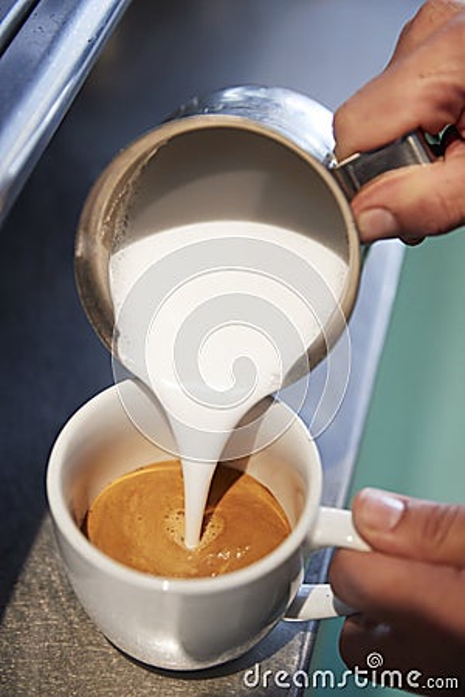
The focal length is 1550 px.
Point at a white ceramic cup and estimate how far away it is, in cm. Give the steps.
Position in the image: (192, 601)
Edge pixels: (47, 487), (344, 607)
Apparent size = √((344 − 47)² + (607 − 487)²) = 320 px
True size ≈ 10.3 cm
Depth = focal length × true size ÷ apparent size = 1550 × 10.3 ÷ 320 = 49.9 cm
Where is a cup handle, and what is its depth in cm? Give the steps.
Position in the image: (323, 593)
Edge pixels: (312, 618), (343, 510)
Apparent size = √((343 − 312)² + (618 − 510)²) = 112 px
True size ≈ 3.8 cm
Depth = focal length × true size ÷ apparent size = 1550 × 3.8 ÷ 112 = 52.6 cm
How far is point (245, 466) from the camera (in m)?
0.565
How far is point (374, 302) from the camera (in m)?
0.706
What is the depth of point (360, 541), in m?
0.501
